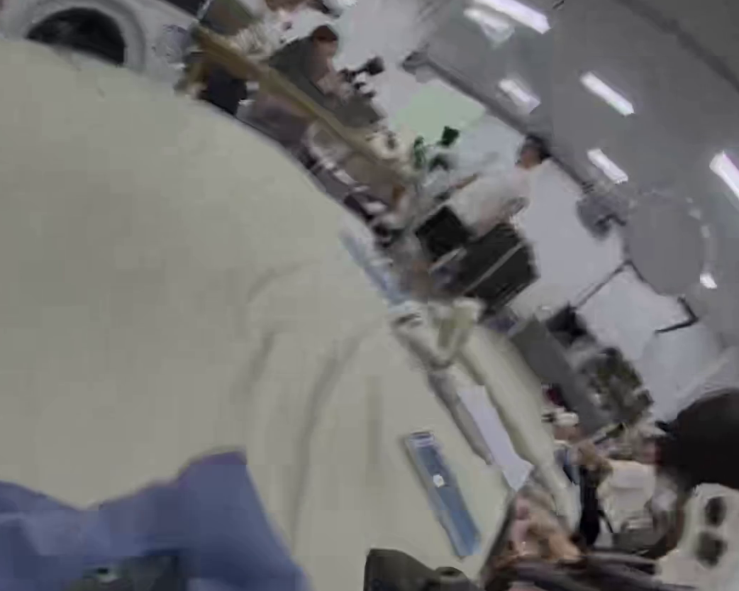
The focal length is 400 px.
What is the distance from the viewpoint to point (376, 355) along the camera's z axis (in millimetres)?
546

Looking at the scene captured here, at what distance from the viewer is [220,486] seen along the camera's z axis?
0.176 meters

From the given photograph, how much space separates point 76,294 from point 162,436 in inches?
4.44

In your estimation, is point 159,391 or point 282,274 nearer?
point 159,391

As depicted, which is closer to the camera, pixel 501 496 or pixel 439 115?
pixel 501 496

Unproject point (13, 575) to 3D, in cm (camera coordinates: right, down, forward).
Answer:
(-12.4, 9.8, 7.9)

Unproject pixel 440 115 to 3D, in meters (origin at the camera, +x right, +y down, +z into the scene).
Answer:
(1.016, -2.391, 5.134)

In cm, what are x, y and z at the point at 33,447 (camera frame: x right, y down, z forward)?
(-15.2, 6.5, 13.0)

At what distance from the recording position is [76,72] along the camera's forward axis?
518 millimetres

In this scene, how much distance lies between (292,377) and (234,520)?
185mm

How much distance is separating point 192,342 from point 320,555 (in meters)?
0.179

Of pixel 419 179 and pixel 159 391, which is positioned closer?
pixel 159 391

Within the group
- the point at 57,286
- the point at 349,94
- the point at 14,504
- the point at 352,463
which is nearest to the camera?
the point at 14,504

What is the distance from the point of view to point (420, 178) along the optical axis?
4.338 m

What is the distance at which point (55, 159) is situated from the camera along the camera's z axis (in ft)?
0.981

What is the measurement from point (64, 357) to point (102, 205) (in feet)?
0.618

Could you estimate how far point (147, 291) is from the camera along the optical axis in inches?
10.86

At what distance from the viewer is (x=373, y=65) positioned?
4126 millimetres

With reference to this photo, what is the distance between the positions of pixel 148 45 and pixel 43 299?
1272 millimetres

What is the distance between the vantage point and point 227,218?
1.616 feet

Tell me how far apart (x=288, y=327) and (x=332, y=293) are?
0.186m

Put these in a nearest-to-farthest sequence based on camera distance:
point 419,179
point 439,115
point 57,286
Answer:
1. point 57,286
2. point 419,179
3. point 439,115

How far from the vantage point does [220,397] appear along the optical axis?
259 mm
